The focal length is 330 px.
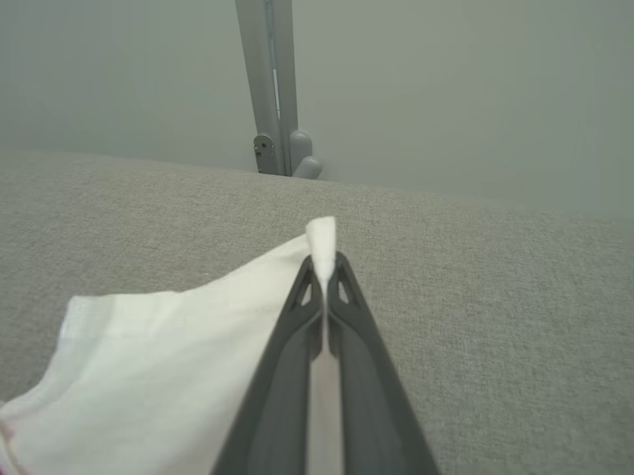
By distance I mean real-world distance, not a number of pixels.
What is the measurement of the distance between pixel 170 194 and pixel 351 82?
342 millimetres

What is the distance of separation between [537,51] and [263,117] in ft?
1.30

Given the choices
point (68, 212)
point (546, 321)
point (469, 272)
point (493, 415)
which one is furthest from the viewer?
point (68, 212)

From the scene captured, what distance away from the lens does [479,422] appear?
0.465 ft

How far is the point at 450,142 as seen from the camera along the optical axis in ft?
1.70

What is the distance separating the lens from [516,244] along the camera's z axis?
22.5 centimetres

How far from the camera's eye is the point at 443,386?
15.2cm

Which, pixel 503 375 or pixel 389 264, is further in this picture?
pixel 389 264

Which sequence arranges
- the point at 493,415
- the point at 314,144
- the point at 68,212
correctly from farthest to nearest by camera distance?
the point at 314,144
the point at 68,212
the point at 493,415

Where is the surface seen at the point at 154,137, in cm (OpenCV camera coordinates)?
(-30.6, -18.9, 60.7)

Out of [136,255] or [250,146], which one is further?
[250,146]

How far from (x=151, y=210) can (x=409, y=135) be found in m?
0.42

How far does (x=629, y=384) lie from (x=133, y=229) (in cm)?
29.9

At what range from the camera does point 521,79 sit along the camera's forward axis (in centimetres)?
42.9

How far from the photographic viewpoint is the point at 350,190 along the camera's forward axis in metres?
0.27

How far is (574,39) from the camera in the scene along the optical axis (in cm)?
38.3

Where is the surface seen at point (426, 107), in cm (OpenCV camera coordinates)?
(16.5, -19.4, 48.5)

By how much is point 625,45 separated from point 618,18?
38mm

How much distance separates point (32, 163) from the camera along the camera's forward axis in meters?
0.30

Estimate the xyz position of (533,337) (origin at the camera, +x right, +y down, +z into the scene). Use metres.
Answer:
(0.115, 0.053, 0.171)

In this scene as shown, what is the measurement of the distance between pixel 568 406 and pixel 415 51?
0.43 meters

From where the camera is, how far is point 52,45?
50.9cm

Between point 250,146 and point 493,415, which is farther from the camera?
point 250,146
